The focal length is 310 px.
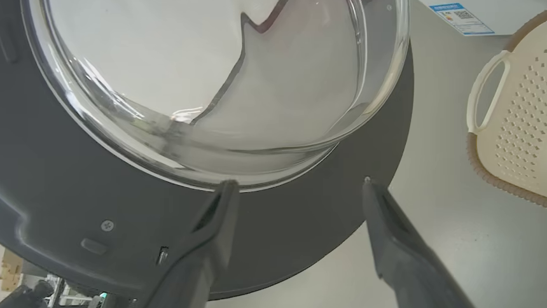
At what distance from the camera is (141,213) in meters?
0.214

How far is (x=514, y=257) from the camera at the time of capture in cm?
40.8

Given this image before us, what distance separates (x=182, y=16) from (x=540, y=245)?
0.495 m

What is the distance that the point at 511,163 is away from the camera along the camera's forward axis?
0.364 metres

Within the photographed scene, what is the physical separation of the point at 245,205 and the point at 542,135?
409 mm

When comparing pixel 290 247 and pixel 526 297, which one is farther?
pixel 526 297

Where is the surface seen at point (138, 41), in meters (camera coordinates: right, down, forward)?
(-0.091, -0.076, 0.210)

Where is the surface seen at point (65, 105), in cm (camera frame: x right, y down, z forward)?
(-13.0, -3.1, 19.9)

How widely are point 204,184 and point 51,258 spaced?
0.326 ft

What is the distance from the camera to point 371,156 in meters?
0.311

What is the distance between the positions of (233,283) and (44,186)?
141mm

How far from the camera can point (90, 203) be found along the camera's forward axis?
7.99 inches

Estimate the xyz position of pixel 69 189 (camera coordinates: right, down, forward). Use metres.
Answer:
(-0.126, 0.022, 0.199)

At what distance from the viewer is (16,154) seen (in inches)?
7.41

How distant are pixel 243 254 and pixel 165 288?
186mm

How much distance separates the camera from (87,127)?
20.3 centimetres

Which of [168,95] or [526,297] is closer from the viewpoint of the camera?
[168,95]

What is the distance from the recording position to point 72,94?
0.198 meters

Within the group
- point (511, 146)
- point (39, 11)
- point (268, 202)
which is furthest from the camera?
point (511, 146)

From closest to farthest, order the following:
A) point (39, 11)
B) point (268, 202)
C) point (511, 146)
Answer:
point (39, 11)
point (268, 202)
point (511, 146)

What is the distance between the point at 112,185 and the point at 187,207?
51 mm

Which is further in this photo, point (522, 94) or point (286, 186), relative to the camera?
point (522, 94)

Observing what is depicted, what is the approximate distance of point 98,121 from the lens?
8.00 inches
